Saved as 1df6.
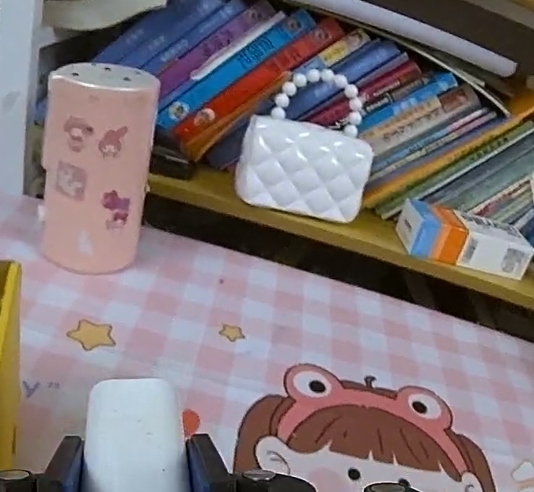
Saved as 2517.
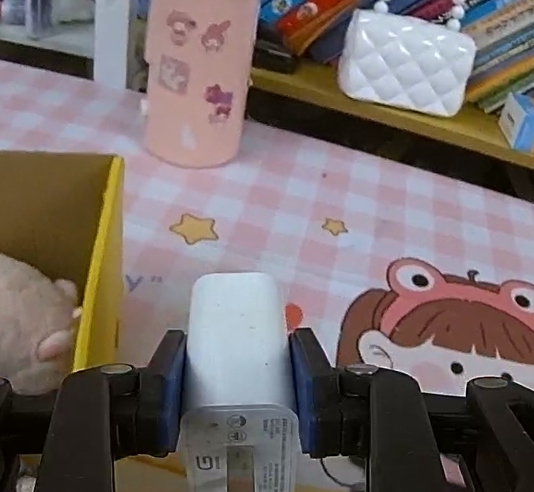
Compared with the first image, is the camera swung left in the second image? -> yes
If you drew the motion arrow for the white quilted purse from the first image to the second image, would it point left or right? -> right
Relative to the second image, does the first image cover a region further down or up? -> up
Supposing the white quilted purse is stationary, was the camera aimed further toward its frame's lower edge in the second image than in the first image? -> yes
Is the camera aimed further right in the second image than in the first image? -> no
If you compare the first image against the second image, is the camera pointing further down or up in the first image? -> up
